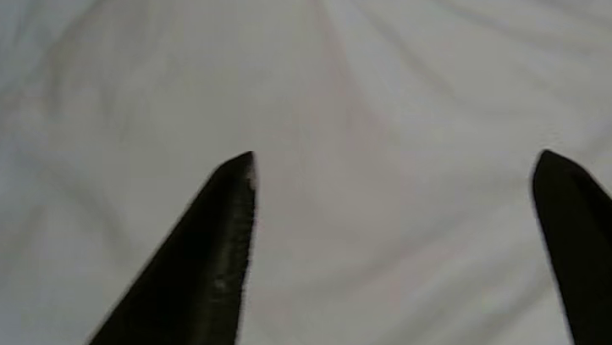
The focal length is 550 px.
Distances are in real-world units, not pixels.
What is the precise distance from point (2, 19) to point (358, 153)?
0.718ft

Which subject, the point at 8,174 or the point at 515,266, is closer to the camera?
the point at 8,174

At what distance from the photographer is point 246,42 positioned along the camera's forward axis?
0.28m

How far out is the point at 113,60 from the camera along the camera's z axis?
10.49 inches

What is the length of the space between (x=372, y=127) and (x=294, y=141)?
2.34 inches

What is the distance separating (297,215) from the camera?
282mm

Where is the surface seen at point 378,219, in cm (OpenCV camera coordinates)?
(4.2, 2.7, 31.2)

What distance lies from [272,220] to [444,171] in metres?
0.13

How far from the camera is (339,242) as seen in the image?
29.4 cm

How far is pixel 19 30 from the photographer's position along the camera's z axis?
327 mm

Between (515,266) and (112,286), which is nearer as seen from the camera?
(112,286)

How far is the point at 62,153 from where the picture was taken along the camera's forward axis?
25.4 cm

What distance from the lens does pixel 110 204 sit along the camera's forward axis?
0.24m

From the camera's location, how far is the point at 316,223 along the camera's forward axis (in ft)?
0.94

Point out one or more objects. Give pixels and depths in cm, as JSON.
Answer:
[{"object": "wrinkled duvet", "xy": [364, 66], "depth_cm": 33.3}]

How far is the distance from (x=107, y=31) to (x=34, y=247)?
0.10 meters

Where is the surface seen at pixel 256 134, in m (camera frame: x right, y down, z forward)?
(-0.024, -0.018, 0.276)
